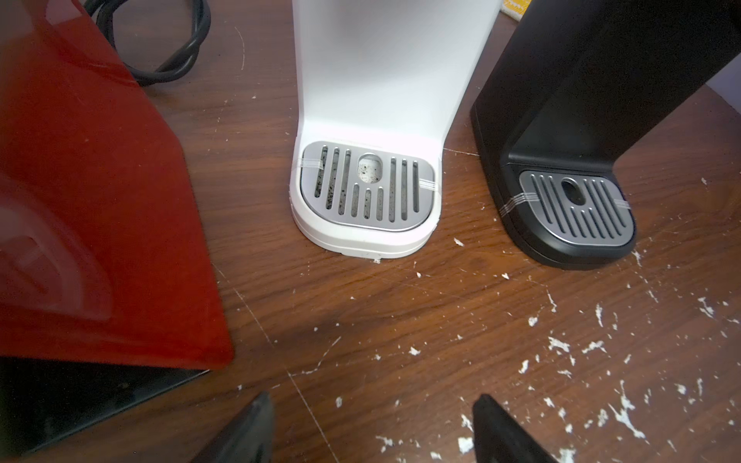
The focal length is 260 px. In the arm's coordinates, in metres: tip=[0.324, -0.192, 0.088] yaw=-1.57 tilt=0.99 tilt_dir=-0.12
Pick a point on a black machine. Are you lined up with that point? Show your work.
Black machine: pixel (601, 100)
Going straight down, the gripper lands at: (349, 392)
Gap right in the image ≈ 0.171 m
Gap up in the image ≈ 0.178 m
Image right, in the arm's axes = (cos(yaw), sin(yaw)) = (cos(-1.57), sin(-1.57)) = (0.001, -1.000)
Image up, in the arm's axes = (-sin(yaw), cos(yaw)) = (1.000, 0.001)
Move = gap right × image right + gap up × image up = 0.171 × (0.001, -1.000) + 0.178 × (1.000, 0.001) = (0.178, -0.171) m
Goal = tip + move = (0.324, -0.192) + (0.178, -0.171) = (0.502, -0.363) m
Distance to move = √(0.178² + (-0.171)²) = 0.247 m
Lined up (within 0.02 m)? 0.247 ≥ 0.02, so no
